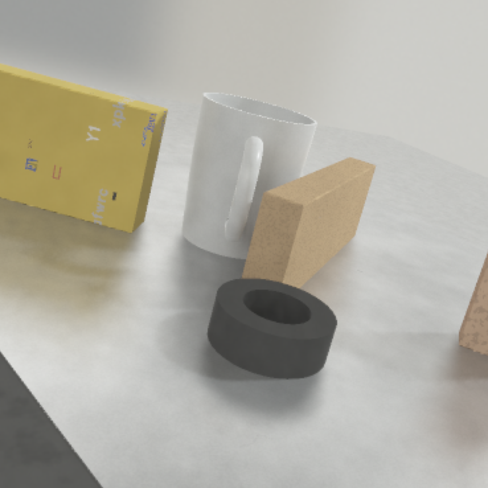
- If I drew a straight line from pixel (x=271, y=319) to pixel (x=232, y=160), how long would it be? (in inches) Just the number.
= 3.9
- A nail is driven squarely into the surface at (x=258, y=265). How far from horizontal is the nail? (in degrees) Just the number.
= 0
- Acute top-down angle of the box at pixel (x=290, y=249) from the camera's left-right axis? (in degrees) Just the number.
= 66
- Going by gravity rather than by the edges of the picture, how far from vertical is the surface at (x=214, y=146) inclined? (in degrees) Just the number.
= 3
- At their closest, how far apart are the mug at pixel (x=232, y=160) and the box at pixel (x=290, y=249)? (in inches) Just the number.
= 0.2
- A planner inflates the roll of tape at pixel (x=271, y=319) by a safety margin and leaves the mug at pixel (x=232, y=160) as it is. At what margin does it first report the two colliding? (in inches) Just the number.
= 1.4
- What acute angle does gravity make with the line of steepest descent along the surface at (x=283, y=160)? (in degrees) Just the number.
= 3
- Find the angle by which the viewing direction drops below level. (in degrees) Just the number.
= 20
